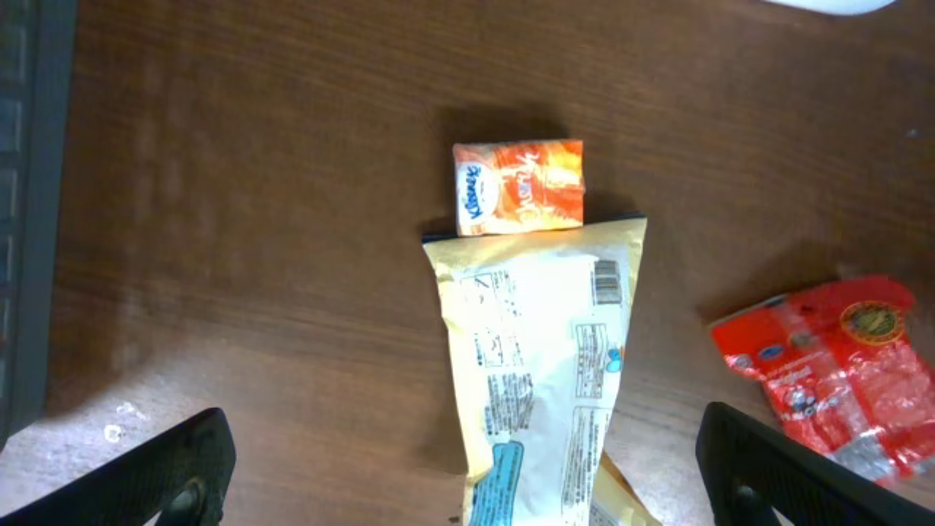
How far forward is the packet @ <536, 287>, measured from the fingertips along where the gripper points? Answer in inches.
Around 6.6 inches to go.

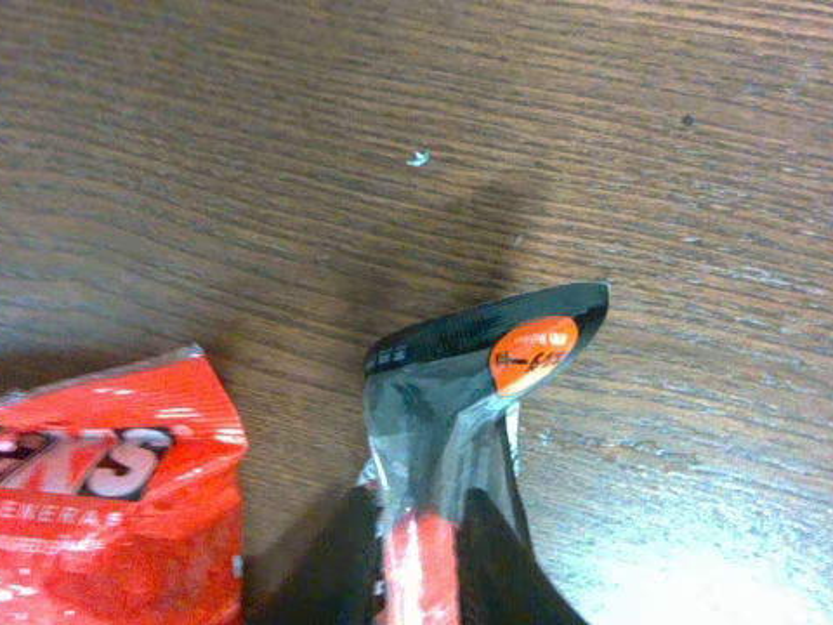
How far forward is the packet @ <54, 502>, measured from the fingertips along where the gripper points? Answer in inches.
Around 0.7 inches to go.

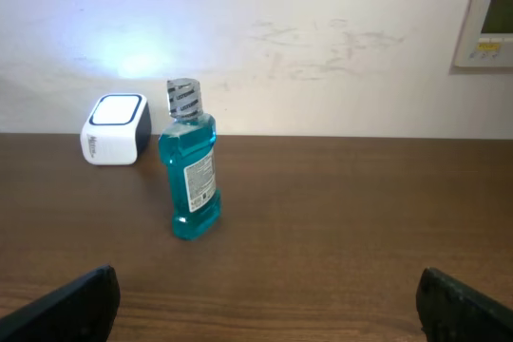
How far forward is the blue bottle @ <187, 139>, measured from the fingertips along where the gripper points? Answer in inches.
Around 8.4 inches to go.

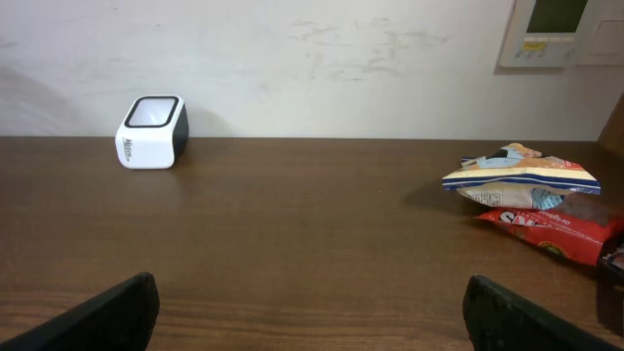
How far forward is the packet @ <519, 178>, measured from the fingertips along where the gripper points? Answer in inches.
Around 7.8 inches to go.

